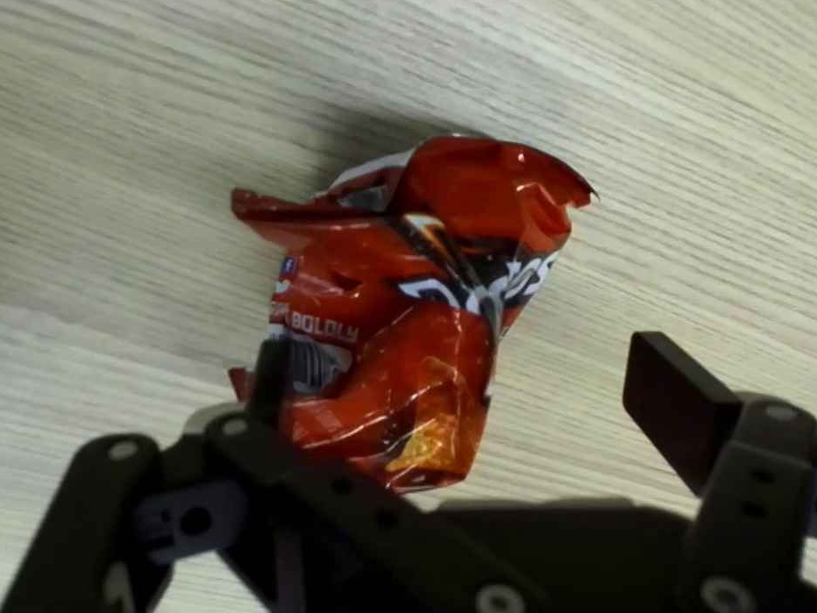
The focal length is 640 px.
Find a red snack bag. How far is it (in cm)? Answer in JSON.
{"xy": [426, 241], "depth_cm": 15.5}
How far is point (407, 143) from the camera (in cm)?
21.6
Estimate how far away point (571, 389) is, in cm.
27.1
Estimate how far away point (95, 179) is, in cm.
20.3
